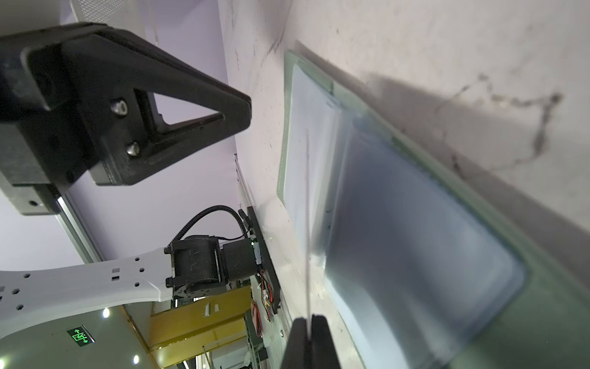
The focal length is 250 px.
the spot at [196, 128] distance to camera = 14.8cm
the spot at [302, 314] distance to camera = 24.1cm
the spot at [51, 184] distance to camera = 11.8cm
the spot at [188, 198] distance to camera = 71.0cm
the spot at [282, 271] distance to camera = 30.3cm
